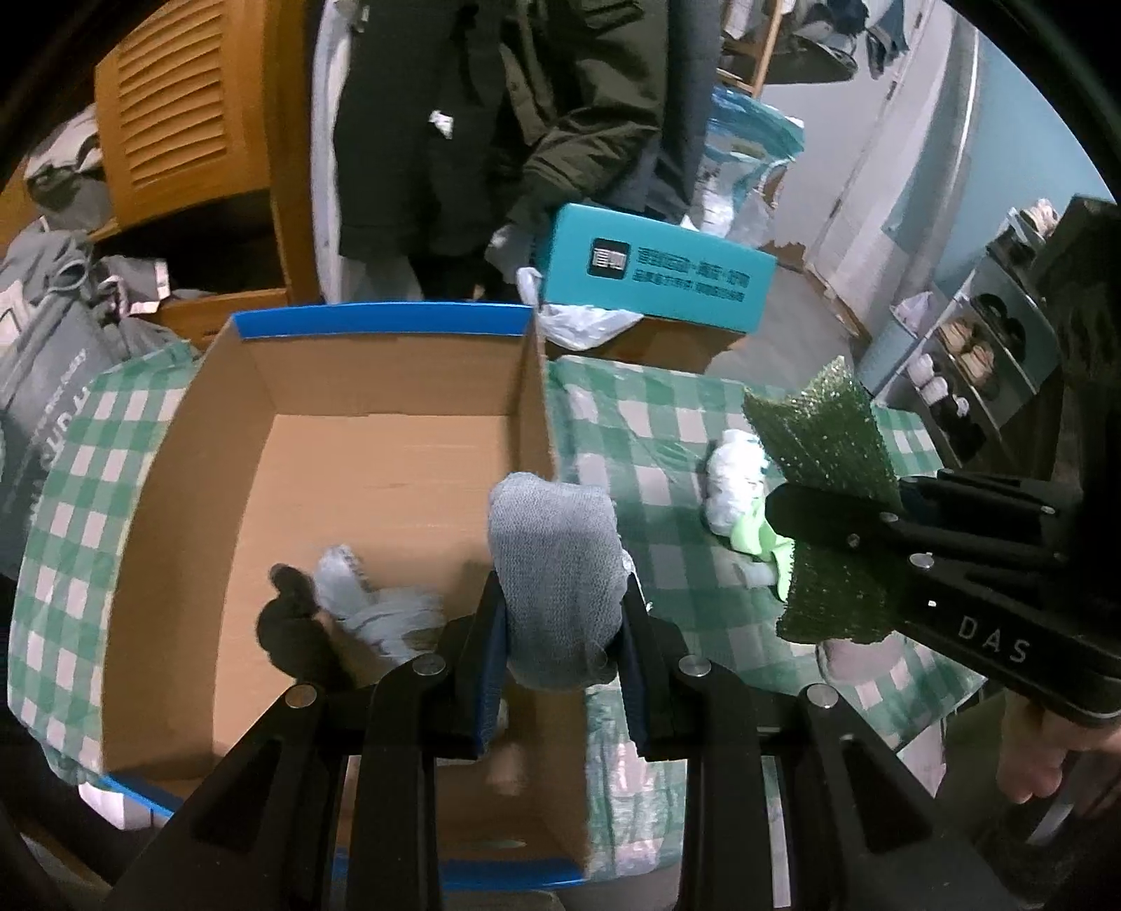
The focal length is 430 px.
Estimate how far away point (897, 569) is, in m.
0.086
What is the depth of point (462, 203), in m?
0.475
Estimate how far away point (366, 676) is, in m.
0.223
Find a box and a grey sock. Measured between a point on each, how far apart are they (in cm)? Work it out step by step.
Box: pixel (613, 261), depth ~ 50.2 cm
Grey sock: pixel (554, 539), depth ~ 10.8 cm
Difference in the image plane ~ 29.8 cm
Depth difference = 50.2 - 10.8 = 39.4 cm
Straight-line distance = sqrt(difference in the image plane**2 + depth difference**2) = sqrt(29.8**2 + 39.4**2) = 49.4 cm
